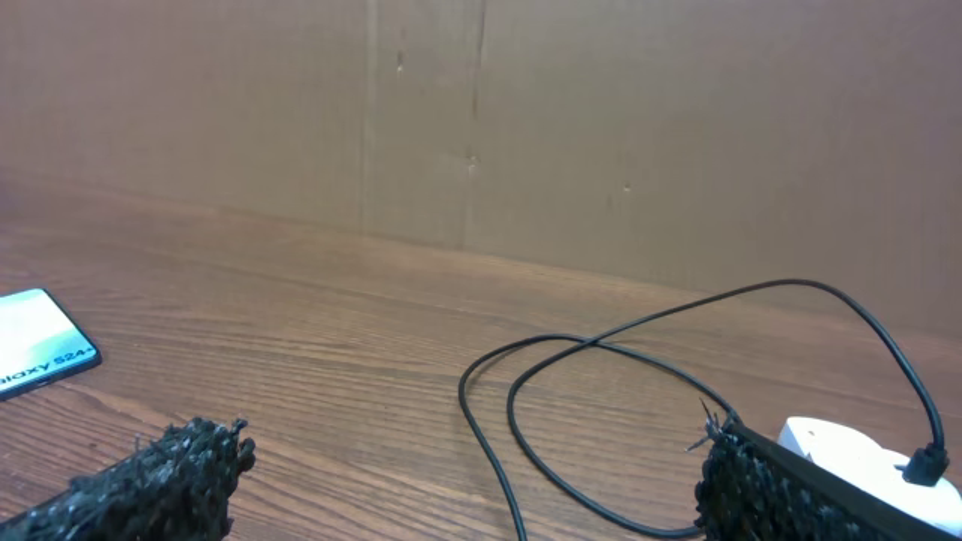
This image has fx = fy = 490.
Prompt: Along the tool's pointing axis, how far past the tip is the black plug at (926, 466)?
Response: About 12.7 cm, forward only.

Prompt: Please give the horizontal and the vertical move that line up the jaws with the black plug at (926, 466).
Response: Shift 24.6 cm right and 13.8 cm down.

